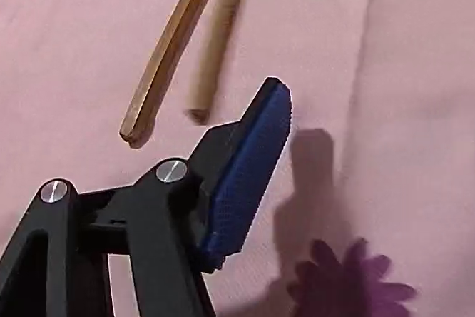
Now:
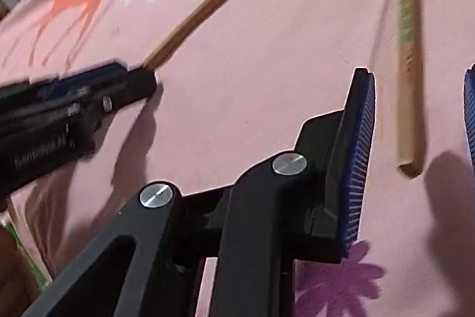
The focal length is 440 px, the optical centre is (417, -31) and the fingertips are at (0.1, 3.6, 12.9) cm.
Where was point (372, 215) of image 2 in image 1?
[392, 225]
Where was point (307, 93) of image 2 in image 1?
[282, 59]
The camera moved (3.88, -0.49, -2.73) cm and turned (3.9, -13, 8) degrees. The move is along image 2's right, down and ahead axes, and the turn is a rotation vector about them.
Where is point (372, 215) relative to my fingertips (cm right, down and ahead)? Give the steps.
In image 1: (392, 225)
Lens distortion: large, but it has little effect on this depth
Corrected for the turn = (392, 225) rotated by (-3.9, 13, -8) degrees = (534, 267)
Disparity in x = 534 − 372 = 162 px
Pixels from centre = 534 − 417 = 117 px
Depth = (focal length × move right − pixels from centre × move ahead) / disparity = (440 × 3.88 − 117 × (-2.73)) / 162 = (1707.2 − (-319.41)) / 162 = 2026.61 / 162 = 12.5 cm
Right of the camera ≈ -1.5 cm
Down from the camera ≈ 7.9 cm
From the fingertips = (right, down, depth) − fingertips = (-1.5, 7.9, 12.5) − (0.1, 3.6, 12.9) = (-1.6, 4.3, -0.4) cm
Would the fingertips close on that exact spot? no
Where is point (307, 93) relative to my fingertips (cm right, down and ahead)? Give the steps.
In image 1: (282, 59)
Lens distortion: small
Corrected for the turn = (282, 59) rotated by (-3.9, 13, -8) degrees = (400, 97)
Disparity in x = 400 − 307 = 93 px
Pixels from centre = 400 − 417 = -17 px
Depth = (focal length × move right − pixels from centre × move ahead) / disparity = (440 × 3.88 − (-17) × (-2.73)) / 93 = (1707.2 − 46.41) / 93 = 1660.79 / 93 = 17.9 cm
Right of the camera ≈ -4.7 cm
Down from the camera ≈ 5.3 cm
From the fingertips = (right, down, depth) − fingertips = (-4.7, 5.3, 17.9) − (0.1, 3.6, 12.9) = (-4.8, 1.7, 5.0) cm
Would the fingertips close on that exact spot? no
